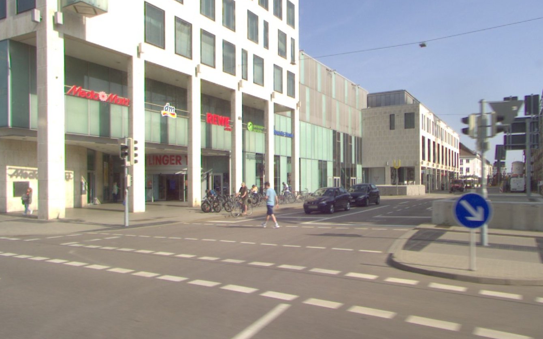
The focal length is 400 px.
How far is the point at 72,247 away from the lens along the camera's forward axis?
10.9 metres

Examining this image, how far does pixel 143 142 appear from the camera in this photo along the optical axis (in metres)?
25.1

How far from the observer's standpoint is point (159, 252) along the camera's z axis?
32.1ft

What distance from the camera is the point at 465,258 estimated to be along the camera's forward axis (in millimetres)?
7993

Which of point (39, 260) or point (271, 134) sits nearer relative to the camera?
point (39, 260)

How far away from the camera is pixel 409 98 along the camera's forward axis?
72.0 m

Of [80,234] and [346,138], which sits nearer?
[80,234]

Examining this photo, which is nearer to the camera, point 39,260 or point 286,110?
point 39,260

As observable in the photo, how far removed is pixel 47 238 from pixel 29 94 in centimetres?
1316

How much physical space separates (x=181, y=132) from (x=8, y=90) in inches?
494

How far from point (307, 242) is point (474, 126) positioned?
5.24 meters

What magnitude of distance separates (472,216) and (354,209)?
742 inches

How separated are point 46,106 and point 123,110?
7.65m

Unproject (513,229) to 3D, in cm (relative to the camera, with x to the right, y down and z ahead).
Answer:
(776, 185, 1243)

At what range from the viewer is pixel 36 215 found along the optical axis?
2212 centimetres

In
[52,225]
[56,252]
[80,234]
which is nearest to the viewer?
[56,252]

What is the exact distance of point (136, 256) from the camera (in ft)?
29.8

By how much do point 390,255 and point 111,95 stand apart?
1981cm

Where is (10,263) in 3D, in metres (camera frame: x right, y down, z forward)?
(-5.46, 1.90, 8.50)

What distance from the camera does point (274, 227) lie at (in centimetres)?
1478

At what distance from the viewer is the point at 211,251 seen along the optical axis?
31.6ft

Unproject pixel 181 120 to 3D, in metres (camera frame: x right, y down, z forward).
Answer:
(-7.26, -3.78, 32.52)

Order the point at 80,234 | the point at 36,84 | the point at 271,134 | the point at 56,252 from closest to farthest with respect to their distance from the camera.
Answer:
the point at 56,252 < the point at 80,234 < the point at 36,84 < the point at 271,134
